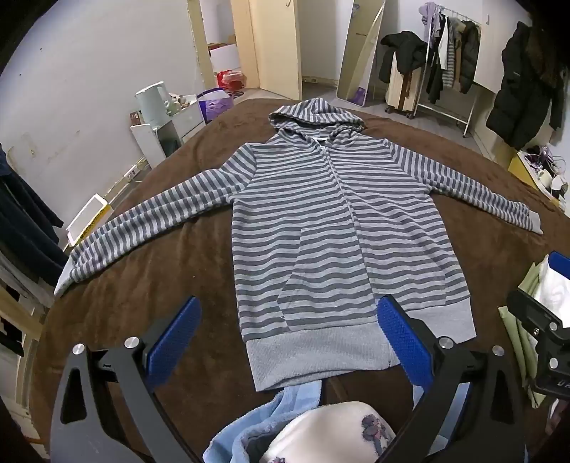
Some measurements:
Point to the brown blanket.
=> 171,285
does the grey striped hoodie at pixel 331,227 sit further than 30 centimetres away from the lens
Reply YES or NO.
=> YES
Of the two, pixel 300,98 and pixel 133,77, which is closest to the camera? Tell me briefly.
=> Pixel 133,77 is in front.
